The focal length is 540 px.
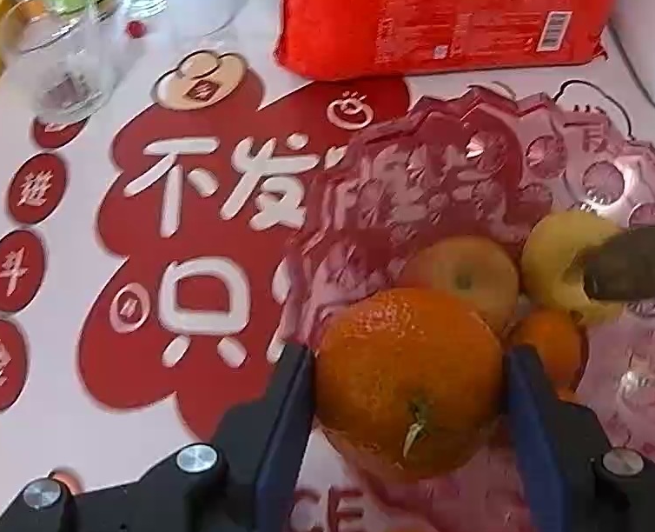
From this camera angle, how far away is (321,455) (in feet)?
0.943

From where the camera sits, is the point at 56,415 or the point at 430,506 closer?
the point at 430,506

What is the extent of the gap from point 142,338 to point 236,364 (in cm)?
6.2

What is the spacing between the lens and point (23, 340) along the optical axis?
1.019 feet

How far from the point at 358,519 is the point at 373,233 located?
163 millimetres

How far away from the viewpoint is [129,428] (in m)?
0.291

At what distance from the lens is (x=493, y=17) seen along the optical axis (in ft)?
1.173

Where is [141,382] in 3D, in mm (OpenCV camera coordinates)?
(-113, 70, 302)

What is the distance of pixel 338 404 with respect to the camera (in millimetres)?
110

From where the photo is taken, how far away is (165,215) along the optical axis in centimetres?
35.2

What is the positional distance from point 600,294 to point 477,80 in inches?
11.60

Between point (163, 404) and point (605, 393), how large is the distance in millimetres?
264

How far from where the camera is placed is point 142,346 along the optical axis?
31.2 centimetres

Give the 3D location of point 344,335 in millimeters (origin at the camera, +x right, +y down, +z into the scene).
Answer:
(3, 15, 113)

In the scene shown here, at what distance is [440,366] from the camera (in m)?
0.104

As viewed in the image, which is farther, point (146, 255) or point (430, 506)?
point (146, 255)

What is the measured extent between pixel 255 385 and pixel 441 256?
0.130m

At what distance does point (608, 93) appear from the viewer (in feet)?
1.357

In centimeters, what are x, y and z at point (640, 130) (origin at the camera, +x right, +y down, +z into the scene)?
(27.1, -11.6, 39.7)

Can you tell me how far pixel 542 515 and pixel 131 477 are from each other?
263 millimetres

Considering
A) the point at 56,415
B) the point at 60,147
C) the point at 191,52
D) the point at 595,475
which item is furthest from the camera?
the point at 191,52

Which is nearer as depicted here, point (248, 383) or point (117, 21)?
point (248, 383)

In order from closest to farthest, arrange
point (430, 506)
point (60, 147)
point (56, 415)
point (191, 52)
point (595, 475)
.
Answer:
1. point (595, 475)
2. point (430, 506)
3. point (56, 415)
4. point (60, 147)
5. point (191, 52)
